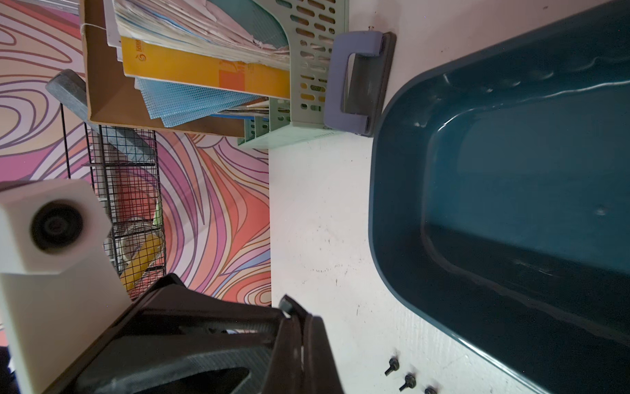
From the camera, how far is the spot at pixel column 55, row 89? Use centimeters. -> Around 35.3 centimeters
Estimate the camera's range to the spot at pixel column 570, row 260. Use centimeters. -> Around 15.6 centimeters
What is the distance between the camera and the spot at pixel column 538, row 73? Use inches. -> Around 5.6 inches
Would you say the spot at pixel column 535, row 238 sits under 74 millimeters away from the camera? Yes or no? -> No
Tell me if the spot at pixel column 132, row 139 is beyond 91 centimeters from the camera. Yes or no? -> No
